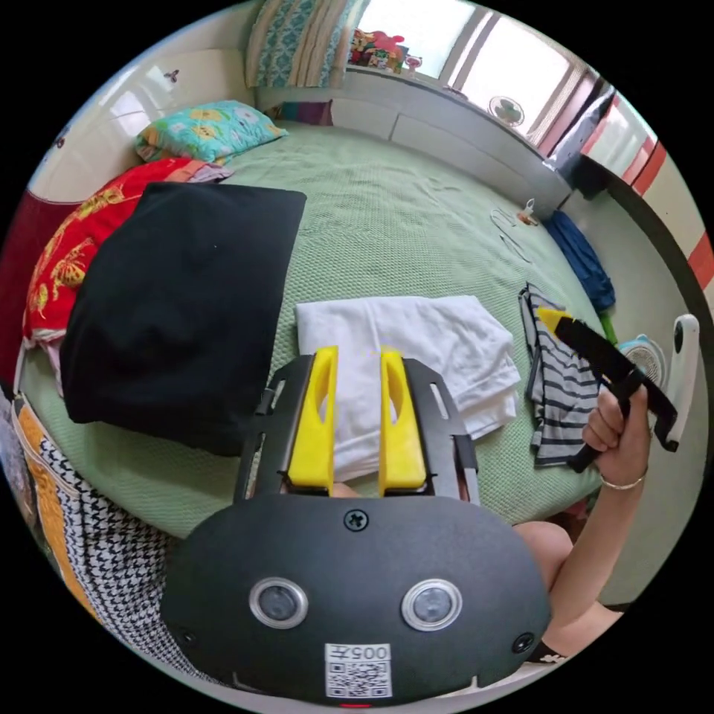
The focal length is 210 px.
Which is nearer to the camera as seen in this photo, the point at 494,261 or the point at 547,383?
the point at 547,383

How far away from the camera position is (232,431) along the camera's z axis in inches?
6.76

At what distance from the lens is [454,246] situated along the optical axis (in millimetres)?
474

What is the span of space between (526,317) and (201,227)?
698 millimetres

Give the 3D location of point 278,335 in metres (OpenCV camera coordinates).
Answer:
(-0.114, -0.036, 0.279)

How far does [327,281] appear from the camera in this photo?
32.5 cm

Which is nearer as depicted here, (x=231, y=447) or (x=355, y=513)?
(x=355, y=513)

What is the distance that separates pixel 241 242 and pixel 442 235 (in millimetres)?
493

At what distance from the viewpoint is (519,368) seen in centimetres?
37.9

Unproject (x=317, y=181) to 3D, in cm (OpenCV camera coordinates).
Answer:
(-12.3, -52.4, 47.5)

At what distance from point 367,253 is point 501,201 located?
1.362 metres

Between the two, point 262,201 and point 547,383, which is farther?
point 547,383

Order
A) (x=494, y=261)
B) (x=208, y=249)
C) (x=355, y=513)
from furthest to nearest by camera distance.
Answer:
(x=494, y=261), (x=208, y=249), (x=355, y=513)

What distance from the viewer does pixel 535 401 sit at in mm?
344

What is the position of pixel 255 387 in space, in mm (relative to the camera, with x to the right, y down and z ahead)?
(-104, 27, 193)

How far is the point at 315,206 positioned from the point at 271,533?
563 mm

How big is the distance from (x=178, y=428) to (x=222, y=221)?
0.286 metres

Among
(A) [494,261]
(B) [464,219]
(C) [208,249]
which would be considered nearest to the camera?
(C) [208,249]

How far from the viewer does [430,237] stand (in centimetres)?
45.7

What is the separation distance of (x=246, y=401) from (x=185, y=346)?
3.30 inches

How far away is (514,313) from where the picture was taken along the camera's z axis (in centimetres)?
44.1

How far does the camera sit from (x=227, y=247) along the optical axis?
0.714 feet

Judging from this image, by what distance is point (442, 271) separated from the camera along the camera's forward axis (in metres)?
0.415
